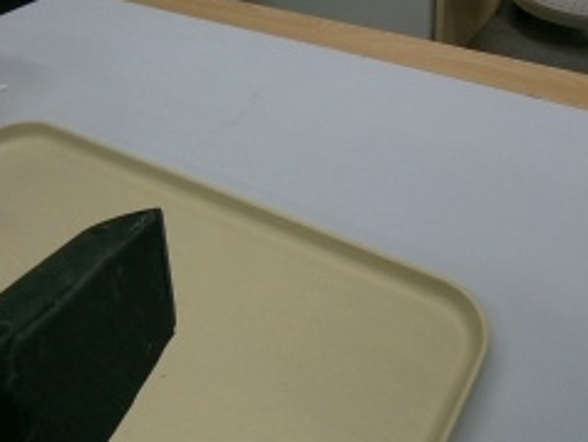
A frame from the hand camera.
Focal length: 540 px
Query: Which one's nearer, point (217, 28) or point (450, 338)?
(a) point (217, 28)
(b) point (450, 338)
Result: (b) point (450, 338)
Query: Compute the depth of point (147, 26) in camera coordinates.
(a) 11.6 inches
(b) 22.1 inches
Result: (b) 22.1 inches
Query: If you stretched a string from point (212, 155) straight to point (256, 83), how long would it be?
(a) 1.8 inches
(b) 1.2 inches
(c) 3.9 inches
(d) 2.6 inches
Result: (c) 3.9 inches
Query: Find the distance between point (487, 152) and the camera.
(a) 13.9 inches
(b) 32.9 inches
(c) 21.4 inches
Result: (a) 13.9 inches
Query: Guess how far point (212, 155) is from the lens.
(a) 15.2 inches
(b) 6.7 inches
(c) 23.0 inches
(d) 10.1 inches
Result: (a) 15.2 inches
Query: Point (256, 83) or point (465, 21): which one is nearer the camera?
(a) point (465, 21)
(b) point (256, 83)
Result: (b) point (256, 83)
Query: How far do you reckon point (147, 26) is from point (487, 152)?
(a) 37.9 inches
(b) 14.9 inches
(c) 9.3 inches
(d) 23.8 inches
Result: (b) 14.9 inches
